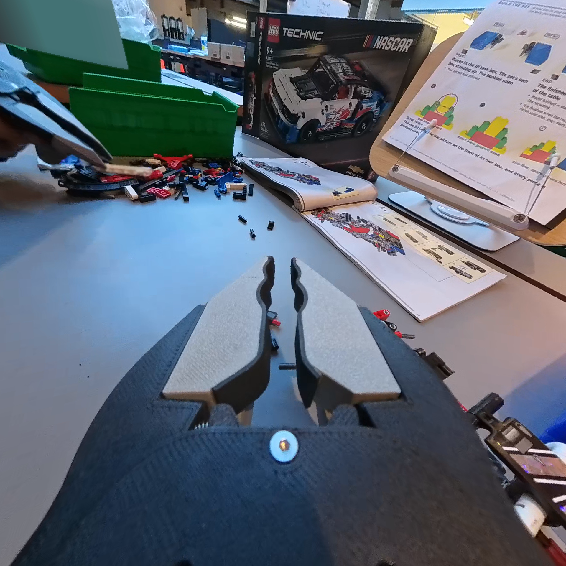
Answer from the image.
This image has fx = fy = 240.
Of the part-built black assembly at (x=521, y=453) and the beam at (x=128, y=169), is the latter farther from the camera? yes
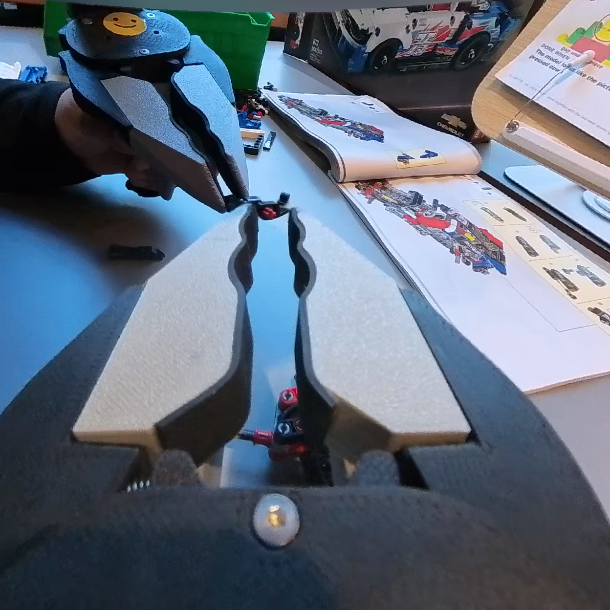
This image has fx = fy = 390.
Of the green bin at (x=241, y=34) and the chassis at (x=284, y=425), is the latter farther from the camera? no
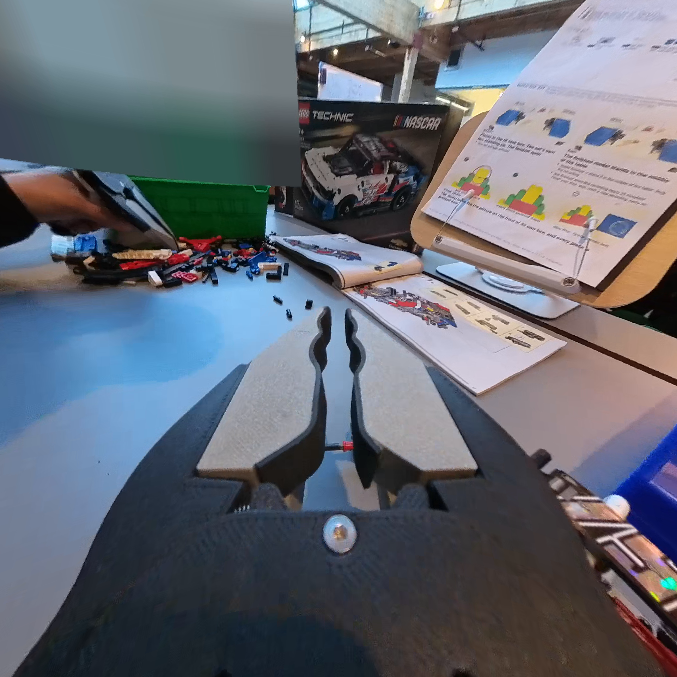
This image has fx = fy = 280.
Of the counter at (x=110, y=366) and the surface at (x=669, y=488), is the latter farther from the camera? no
